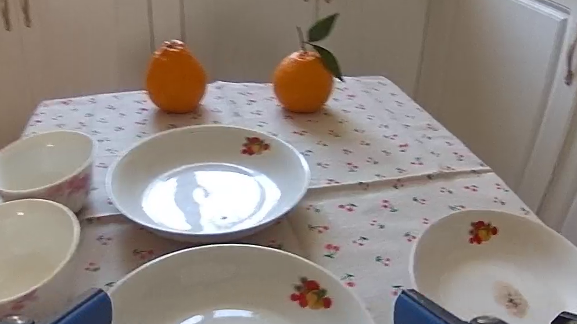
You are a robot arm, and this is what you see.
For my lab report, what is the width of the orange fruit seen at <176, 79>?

7.7 cm

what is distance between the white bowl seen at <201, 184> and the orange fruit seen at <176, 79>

17.2 cm

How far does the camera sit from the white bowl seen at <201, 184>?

42.6 cm

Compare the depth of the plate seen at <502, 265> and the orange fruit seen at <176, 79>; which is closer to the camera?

the plate

